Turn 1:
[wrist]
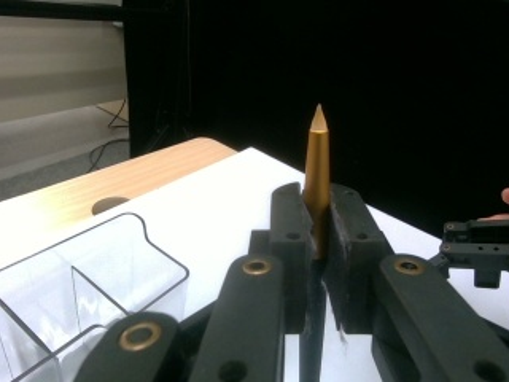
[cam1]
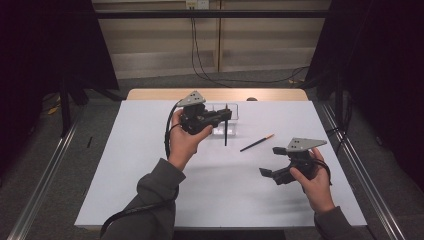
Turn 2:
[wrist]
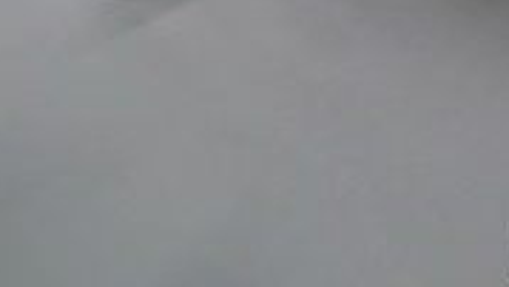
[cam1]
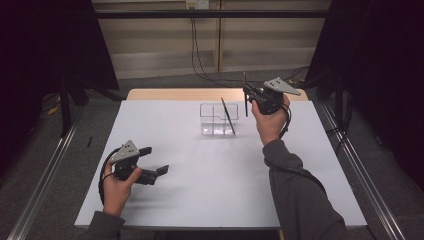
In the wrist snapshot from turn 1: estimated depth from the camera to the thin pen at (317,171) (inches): 3.7
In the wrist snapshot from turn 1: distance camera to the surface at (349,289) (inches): 3.0
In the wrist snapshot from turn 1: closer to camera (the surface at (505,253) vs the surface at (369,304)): surface at (369,304)
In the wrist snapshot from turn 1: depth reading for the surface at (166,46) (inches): 51.4
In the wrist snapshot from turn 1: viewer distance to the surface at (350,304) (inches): 3.1
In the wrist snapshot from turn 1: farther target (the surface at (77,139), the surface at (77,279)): surface at (77,139)
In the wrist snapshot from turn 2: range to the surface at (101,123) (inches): 8.4
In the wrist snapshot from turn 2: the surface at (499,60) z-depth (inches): 11.7
